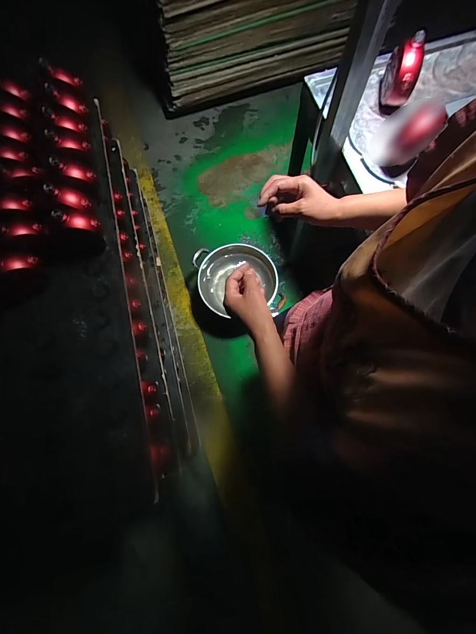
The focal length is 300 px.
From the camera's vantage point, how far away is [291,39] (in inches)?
61.14

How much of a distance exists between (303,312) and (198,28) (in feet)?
5.14

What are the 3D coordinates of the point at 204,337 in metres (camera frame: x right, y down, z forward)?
(-0.158, 0.097, 1.414)

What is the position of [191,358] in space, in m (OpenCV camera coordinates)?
(-0.211, 0.189, 1.377)

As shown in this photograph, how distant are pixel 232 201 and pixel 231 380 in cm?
93.2

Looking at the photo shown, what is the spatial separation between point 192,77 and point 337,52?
31.55 inches

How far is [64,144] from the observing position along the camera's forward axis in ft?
2.62

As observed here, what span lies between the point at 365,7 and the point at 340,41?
1.49 meters

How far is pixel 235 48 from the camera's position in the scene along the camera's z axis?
153.0cm

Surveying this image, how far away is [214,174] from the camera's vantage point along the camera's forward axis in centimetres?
166.5

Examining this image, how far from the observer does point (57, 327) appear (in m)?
0.79

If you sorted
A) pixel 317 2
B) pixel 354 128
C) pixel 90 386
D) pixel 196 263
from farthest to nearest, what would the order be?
pixel 317 2, pixel 196 263, pixel 354 128, pixel 90 386

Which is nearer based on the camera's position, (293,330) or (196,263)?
(293,330)

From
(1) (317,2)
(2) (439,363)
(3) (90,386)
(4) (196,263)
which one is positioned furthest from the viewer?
(1) (317,2)

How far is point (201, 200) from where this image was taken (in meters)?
1.60

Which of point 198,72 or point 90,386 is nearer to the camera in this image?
point 90,386

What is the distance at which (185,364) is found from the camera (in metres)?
1.37

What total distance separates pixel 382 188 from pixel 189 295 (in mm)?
914

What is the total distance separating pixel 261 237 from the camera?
1.53 metres

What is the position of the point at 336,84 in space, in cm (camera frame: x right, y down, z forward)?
(20.7, -48.7, 62.9)

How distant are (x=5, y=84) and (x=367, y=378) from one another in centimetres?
117.8

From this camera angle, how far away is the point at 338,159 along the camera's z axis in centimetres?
86.1

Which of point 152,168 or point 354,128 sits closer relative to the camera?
point 354,128
